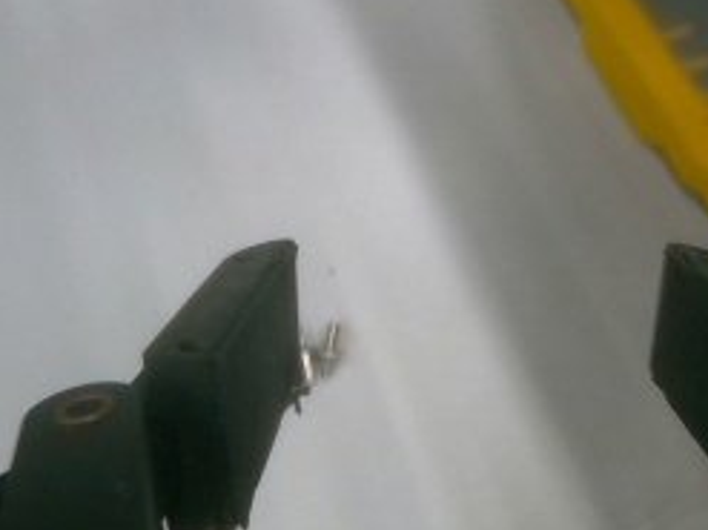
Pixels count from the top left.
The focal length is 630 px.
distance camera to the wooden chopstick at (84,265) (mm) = No wooden chopstick in this image.
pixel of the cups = No cups visible.
screws (x, y) = (331,339)
